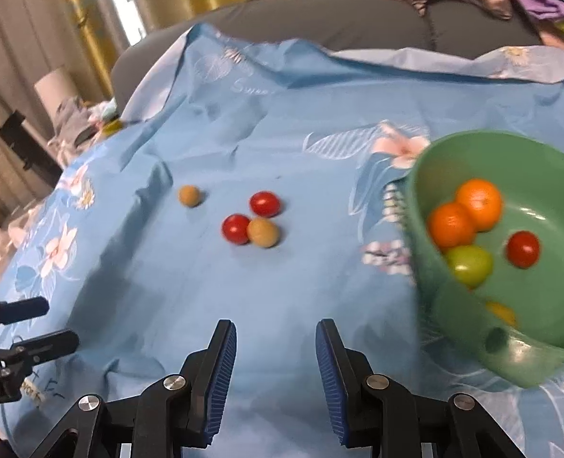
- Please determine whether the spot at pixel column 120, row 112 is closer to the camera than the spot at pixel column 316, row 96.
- no
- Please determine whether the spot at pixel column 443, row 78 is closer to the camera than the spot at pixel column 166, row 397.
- no
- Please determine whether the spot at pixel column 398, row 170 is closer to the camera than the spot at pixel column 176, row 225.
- yes
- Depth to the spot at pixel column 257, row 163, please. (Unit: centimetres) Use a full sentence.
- The distance between the lens and the spot at pixel column 257, row 163 is 34.0 cm.
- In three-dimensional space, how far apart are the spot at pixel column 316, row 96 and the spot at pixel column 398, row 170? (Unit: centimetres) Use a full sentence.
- The spot at pixel column 398, row 170 lies at a distance from the spot at pixel column 316, row 96 of about 30.3 cm.
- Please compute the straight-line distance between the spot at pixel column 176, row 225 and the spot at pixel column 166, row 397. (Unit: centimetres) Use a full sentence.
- Measured point to point, the spot at pixel column 176, row 225 and the spot at pixel column 166, row 397 are 26.7 cm apart.
